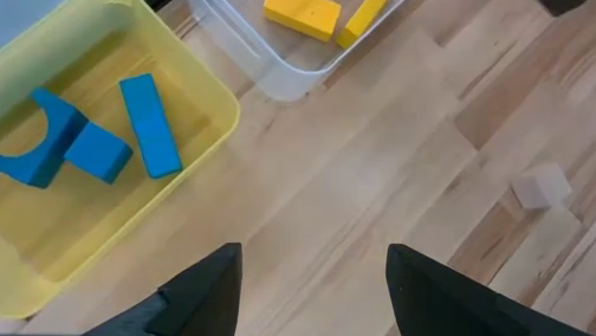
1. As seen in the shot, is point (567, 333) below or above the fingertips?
below
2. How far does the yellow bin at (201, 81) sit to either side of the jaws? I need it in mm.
69 millimetres left
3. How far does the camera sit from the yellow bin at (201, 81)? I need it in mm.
264 millimetres
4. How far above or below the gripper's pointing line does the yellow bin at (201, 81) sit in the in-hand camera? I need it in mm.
40 millimetres up
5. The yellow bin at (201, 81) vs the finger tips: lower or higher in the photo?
higher
